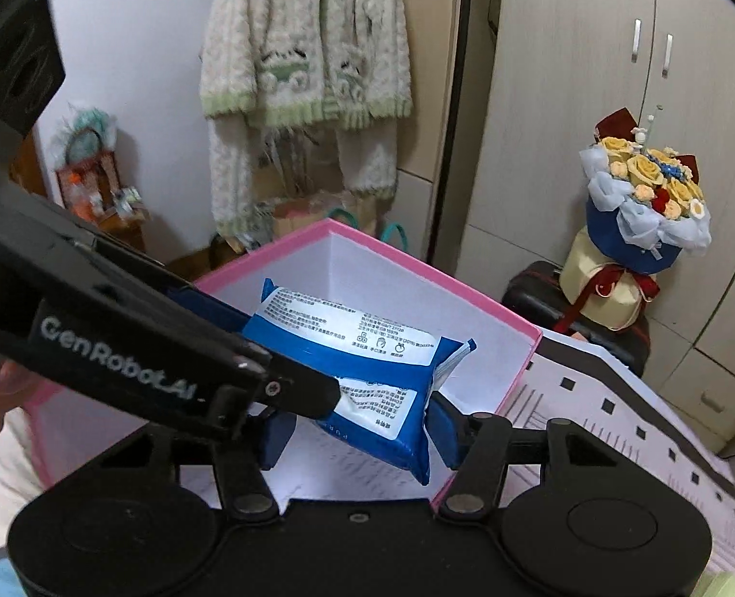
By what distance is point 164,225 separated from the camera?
51.19 inches

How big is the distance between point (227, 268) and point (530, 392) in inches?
11.85

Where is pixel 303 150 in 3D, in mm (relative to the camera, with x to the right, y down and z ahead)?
(-246, -579, 1304)

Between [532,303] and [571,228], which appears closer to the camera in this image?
[532,303]

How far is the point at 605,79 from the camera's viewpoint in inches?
20.60

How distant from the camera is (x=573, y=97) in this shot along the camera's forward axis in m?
0.594

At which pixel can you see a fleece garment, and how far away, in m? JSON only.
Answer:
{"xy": [305, 81], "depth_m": 0.721}

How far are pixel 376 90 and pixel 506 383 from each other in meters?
0.856

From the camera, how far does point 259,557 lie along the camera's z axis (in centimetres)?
4.1

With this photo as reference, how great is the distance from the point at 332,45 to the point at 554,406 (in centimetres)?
88.2

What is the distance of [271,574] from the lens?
3.8 cm

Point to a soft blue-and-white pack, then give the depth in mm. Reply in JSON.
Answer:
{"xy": [362, 352], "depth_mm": 148}

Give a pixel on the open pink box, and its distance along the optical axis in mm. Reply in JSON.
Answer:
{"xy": [411, 260], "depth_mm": 275}

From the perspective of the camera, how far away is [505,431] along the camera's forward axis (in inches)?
3.38

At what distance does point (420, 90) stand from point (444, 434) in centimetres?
105.4

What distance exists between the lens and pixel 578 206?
70.6cm

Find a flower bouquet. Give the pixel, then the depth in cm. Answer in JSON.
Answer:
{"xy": [648, 197], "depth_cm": 39.7}

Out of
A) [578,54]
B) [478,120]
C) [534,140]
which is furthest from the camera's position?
[478,120]

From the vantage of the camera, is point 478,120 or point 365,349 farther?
point 478,120

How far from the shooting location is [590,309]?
1.934ft

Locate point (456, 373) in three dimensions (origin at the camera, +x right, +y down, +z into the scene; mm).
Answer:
(74, 62, 290)
